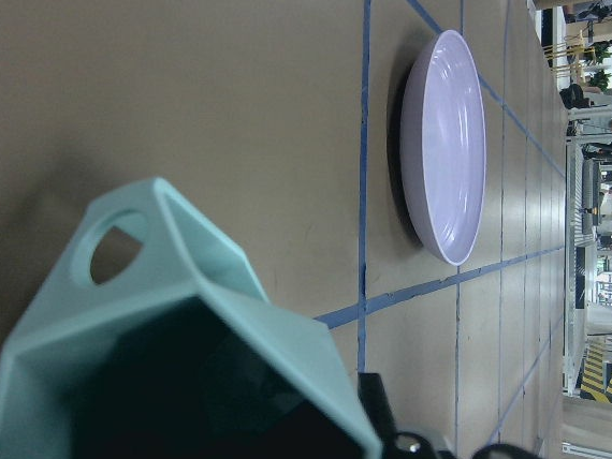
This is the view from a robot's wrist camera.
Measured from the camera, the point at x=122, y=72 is 6.6in away.
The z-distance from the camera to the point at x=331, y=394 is 4.7in.
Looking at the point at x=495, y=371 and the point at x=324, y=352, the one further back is the point at x=495, y=371.
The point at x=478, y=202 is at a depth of 19.9in.
